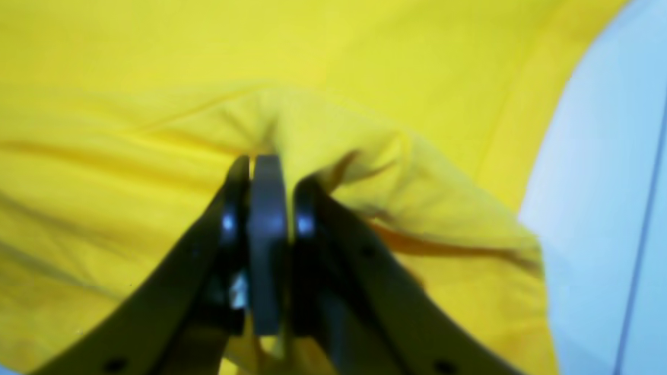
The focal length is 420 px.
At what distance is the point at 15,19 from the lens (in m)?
0.178

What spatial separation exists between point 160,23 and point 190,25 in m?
0.014

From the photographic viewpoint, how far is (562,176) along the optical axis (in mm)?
166

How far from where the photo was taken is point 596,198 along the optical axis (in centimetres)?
16.3

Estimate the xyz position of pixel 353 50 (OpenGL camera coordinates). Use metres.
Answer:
(0.007, 0.057, -0.184)

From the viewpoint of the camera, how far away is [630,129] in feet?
0.542

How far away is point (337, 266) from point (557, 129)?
12.4cm

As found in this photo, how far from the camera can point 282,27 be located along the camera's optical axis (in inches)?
7.48

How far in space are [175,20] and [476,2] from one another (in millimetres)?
129

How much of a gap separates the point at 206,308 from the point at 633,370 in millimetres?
155

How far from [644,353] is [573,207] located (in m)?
0.055

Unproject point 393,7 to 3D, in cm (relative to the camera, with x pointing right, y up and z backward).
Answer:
(2.4, 7.4, -18.4)

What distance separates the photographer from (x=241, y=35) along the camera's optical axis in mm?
190

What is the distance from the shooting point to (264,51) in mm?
189

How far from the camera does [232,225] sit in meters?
0.089

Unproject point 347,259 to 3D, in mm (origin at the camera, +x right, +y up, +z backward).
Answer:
(2, -14, -81)

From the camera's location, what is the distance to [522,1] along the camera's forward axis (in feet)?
0.579

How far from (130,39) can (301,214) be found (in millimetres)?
144
